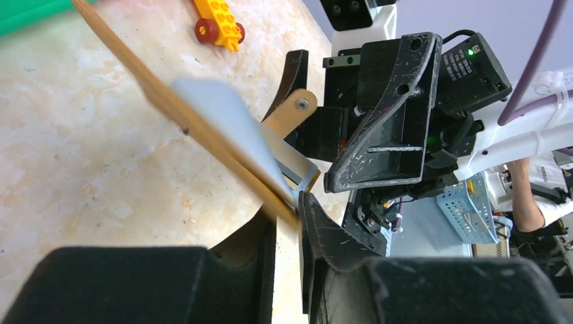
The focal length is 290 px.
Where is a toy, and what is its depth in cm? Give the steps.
Pixel: (219, 30)
Endpoints: (195, 25), (242, 25)
Size in the image = 242 - 195 = 47 px
Actual size ≈ 6.0 cm
Distance from the camera = focal length * actual size / size in the image = 290 * 6.0 / 47 = 37.0 cm
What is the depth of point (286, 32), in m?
0.52
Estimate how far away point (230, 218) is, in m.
0.30
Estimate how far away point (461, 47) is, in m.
0.26
